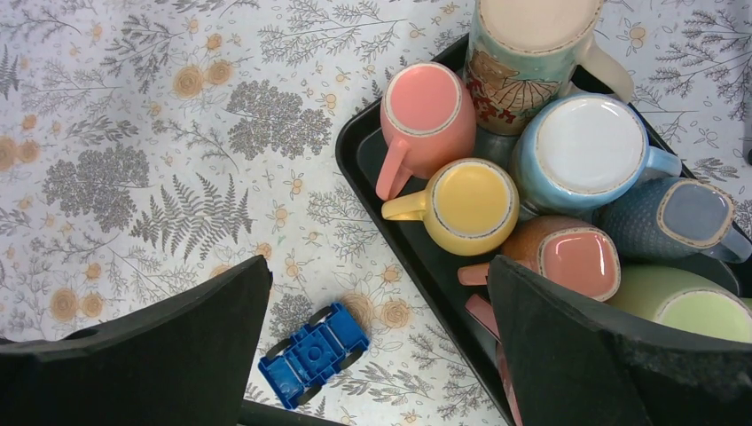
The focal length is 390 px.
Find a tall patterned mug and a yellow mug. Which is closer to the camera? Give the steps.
Tall patterned mug: at (523, 44), depth ≈ 23.3 cm
Yellow mug: at (467, 206), depth ≈ 26.6 cm
Depths: 23.3 < 26.6
Closer: tall patterned mug
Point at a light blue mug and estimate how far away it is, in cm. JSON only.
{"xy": [590, 151], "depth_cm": 26.6}
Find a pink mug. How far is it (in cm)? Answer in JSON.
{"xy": [426, 114], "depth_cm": 27.8}
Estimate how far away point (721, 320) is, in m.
0.229
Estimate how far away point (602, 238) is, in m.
0.245
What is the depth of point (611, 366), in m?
0.069
